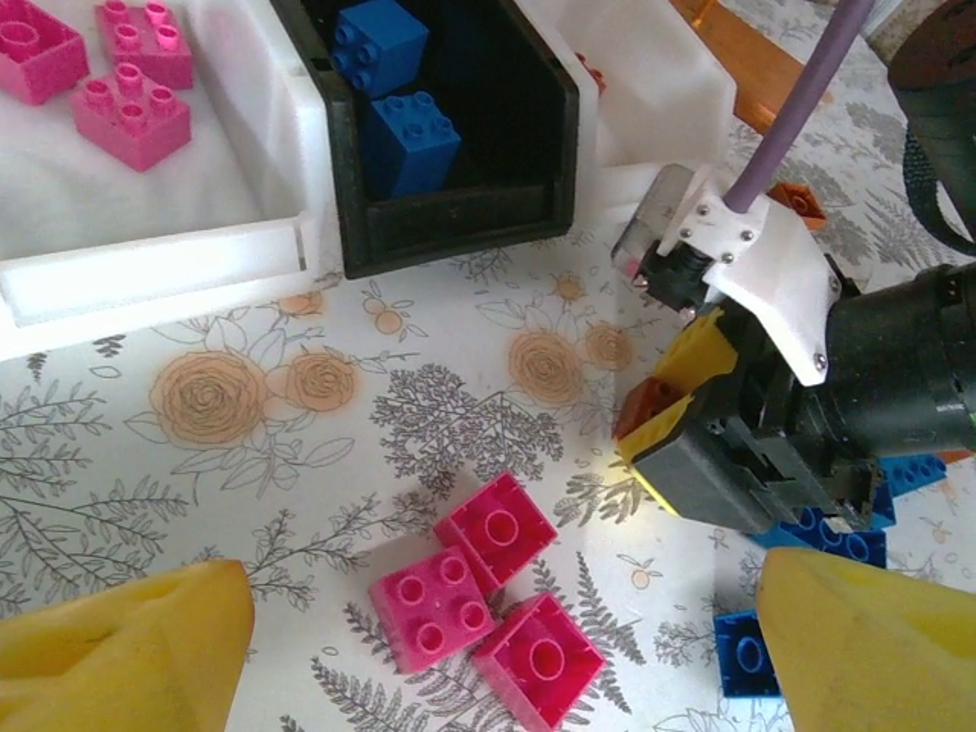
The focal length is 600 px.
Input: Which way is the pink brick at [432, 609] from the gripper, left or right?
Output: Pretty sure it's left.
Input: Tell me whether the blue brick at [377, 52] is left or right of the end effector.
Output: For the blue brick at [377, 52], it's left.
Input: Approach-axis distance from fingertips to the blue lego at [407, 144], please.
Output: About 21.0 cm along the axis.
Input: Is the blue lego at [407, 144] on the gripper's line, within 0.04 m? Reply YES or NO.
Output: NO
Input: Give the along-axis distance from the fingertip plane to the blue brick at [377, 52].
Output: I'd say 27.4 cm.
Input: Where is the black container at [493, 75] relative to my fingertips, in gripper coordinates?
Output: Shift 0.3 cm left, 7.4 cm up and 26.3 cm forward.
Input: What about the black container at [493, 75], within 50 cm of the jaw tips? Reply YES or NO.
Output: YES
